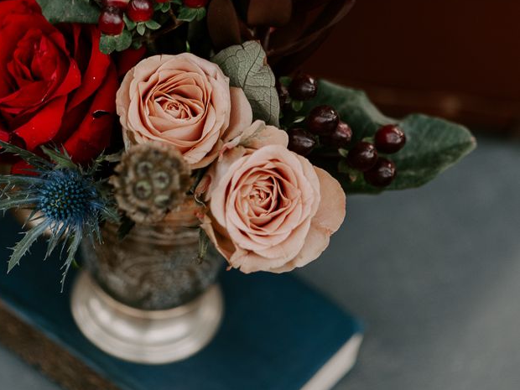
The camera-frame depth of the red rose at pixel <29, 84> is 47.3 centimetres.
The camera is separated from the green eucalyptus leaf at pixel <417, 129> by 55.1 centimetres.
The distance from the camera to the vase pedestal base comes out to 62.7 centimetres.
